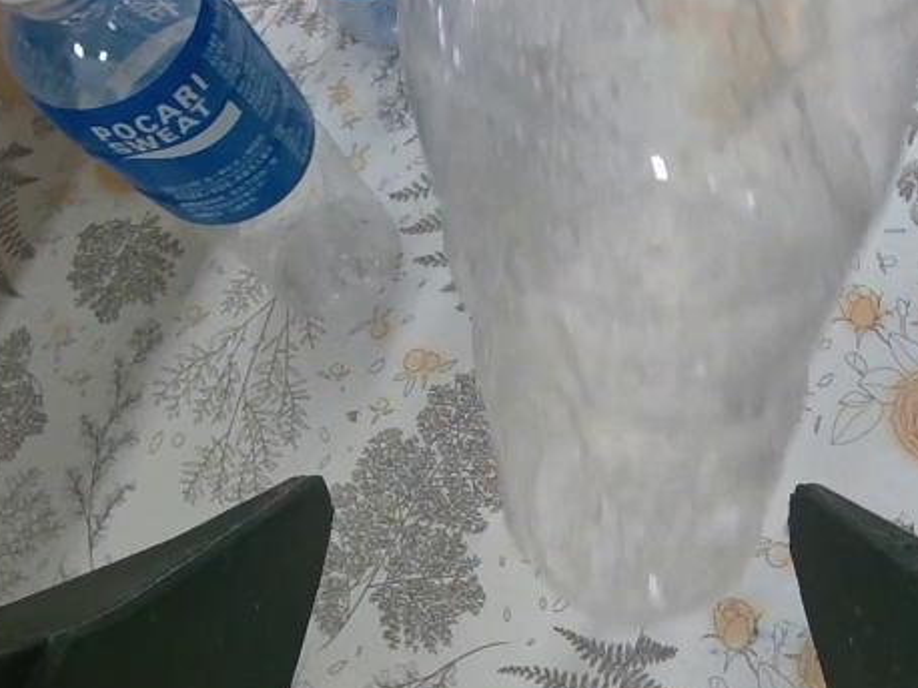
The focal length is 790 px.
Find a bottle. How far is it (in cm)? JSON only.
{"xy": [141, 61], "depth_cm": 20.7}
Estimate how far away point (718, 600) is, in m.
0.31
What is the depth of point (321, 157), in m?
0.28
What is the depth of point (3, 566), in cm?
36.3
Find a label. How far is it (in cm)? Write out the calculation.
Pixel: (211, 141)
Endpoints: (131, 182), (257, 37)
Span in the image = √((257 - 131)² + (182 - 37)²) = 192 px
Physical span ≈ 6.0 cm
Depth = focal length · physical span / span in the image = 790 · 6.0 / 192 = 24.7 cm
